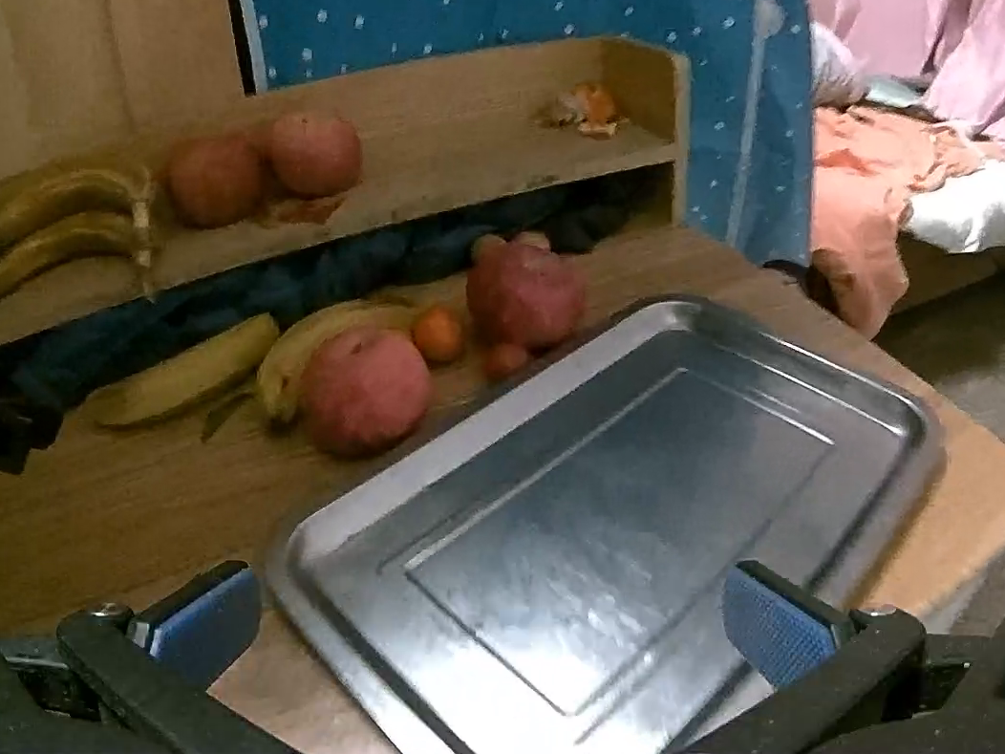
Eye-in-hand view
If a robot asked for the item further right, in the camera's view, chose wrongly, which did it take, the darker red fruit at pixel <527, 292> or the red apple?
the red apple
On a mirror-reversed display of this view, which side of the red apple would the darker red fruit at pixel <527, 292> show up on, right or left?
left
